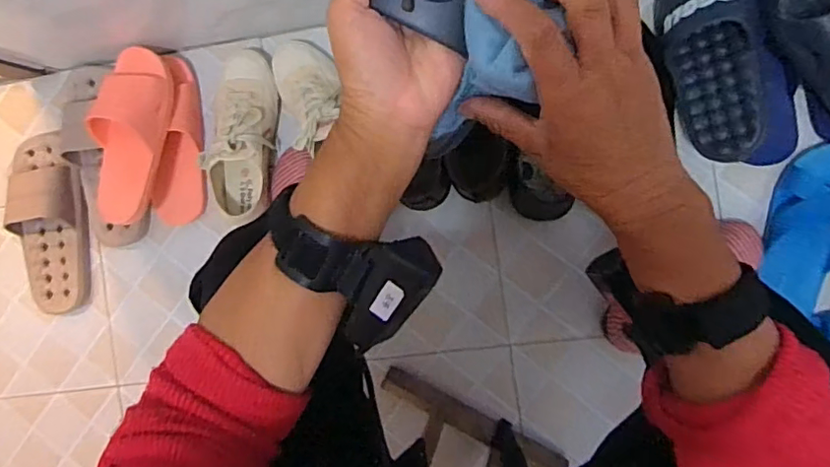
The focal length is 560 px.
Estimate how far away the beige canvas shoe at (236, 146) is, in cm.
79.8
